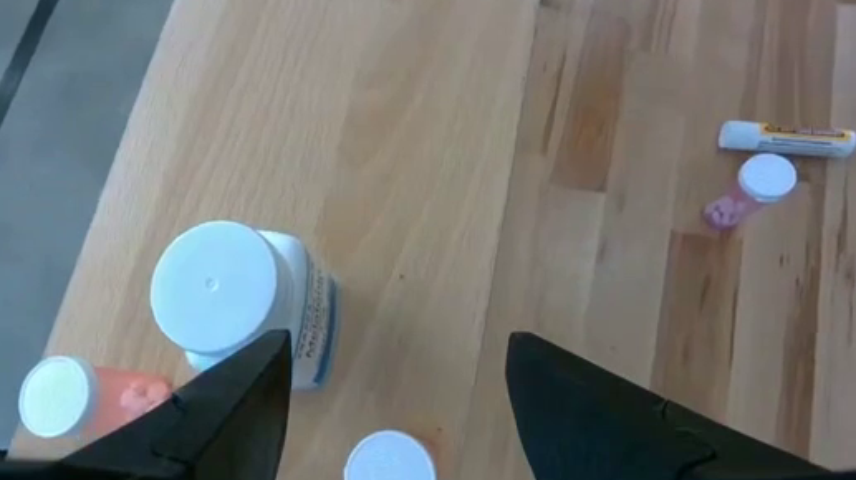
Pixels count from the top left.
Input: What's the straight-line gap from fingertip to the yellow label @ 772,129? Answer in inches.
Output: Distance is 14.6 in.
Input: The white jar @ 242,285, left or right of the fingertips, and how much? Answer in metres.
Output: Roughly 0.044 m to the left for the white jar @ 242,285.
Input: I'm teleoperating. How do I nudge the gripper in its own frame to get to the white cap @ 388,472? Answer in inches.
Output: In the end effector's own frame, reaching the white cap @ 388,472 takes a move of 0.1 in to the left, 2.0 in down and 1.0 in forward.
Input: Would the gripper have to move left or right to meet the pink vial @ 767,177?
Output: Right, judging by the image.
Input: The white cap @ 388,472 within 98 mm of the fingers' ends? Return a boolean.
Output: True
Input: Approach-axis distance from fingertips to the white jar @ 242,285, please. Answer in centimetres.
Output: 4.3 cm from the fingertips.
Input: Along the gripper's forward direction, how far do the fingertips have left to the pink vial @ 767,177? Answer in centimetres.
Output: About 20.0 cm, forward only.
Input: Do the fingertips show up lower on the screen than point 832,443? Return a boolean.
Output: False.
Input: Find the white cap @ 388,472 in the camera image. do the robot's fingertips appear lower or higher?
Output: The robot's fingertips are higher in the camera image.
